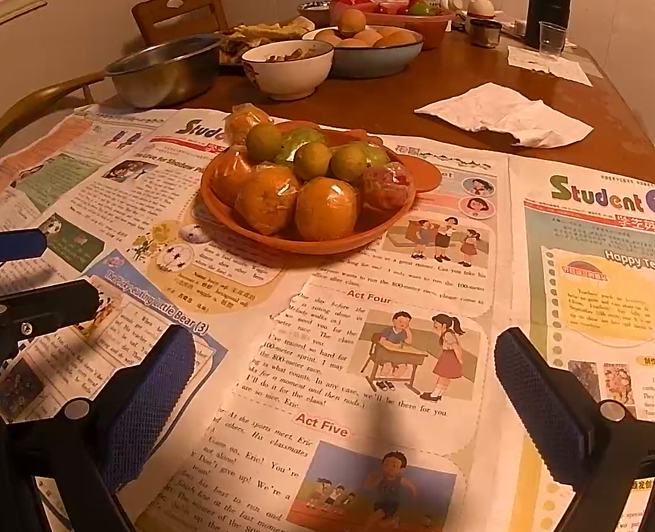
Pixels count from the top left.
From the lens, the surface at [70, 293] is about 13 centimetres away.
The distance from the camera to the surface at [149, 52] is 48 centimetres.
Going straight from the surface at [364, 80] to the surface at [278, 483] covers 48 centimetres.
